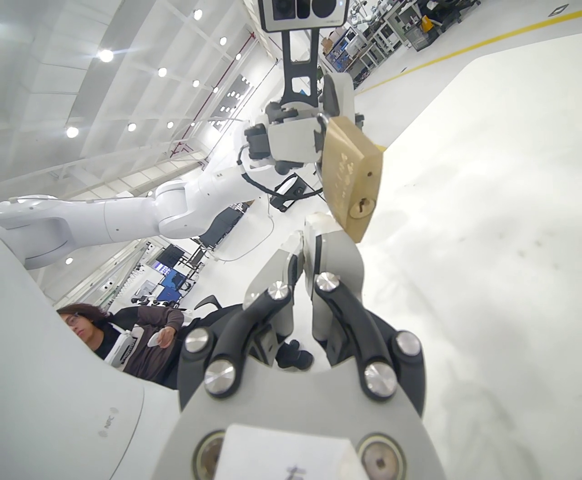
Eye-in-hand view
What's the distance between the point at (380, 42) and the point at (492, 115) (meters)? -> approximately 6.480 m
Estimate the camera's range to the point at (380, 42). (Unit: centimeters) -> approximately 479.8 cm
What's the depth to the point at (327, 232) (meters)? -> approximately 0.109 m
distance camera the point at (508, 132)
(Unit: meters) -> approximately 0.286 m
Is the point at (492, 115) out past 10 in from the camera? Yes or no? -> yes
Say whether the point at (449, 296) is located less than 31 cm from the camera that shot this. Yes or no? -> yes
